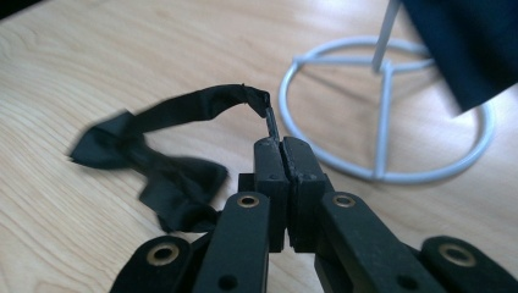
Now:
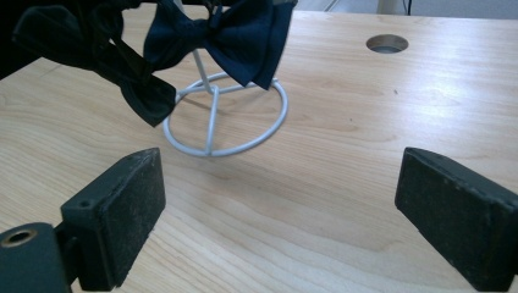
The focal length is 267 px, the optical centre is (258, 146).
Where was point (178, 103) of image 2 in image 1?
[295, 77]
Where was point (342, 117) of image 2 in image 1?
out of view
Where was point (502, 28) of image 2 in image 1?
out of view
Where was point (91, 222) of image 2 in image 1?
on the gripper
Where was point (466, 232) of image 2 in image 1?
on the gripper
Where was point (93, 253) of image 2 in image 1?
on the gripper
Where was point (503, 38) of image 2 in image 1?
out of view
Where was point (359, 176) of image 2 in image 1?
out of view
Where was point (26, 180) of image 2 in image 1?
[69, 169]
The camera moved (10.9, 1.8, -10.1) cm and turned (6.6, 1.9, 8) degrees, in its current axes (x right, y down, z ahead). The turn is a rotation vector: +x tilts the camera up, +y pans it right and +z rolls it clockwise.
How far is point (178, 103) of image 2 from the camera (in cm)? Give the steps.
In image 1: (295, 77)
Lens distortion: small
Without the rotation = (295, 77) rotated by (-6.6, -1.9, -8) degrees = (278, 105)
Parallax in x = 278 - 178 = 100 px
Pixels from centre = 278 - 258 = 20 px
Depth = (focal length × move right - pixels from centre × move ahead) / parallax = (267 × 10.9 - 20 × (-10.1)) / 100 = (2910.3 - (-202)) / 100 = 3112.3 / 100 = 31.1 cm
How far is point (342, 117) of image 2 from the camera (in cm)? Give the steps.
In image 1: out of view, so can't triangulate
Depth by eye ≈ 25.8 cm
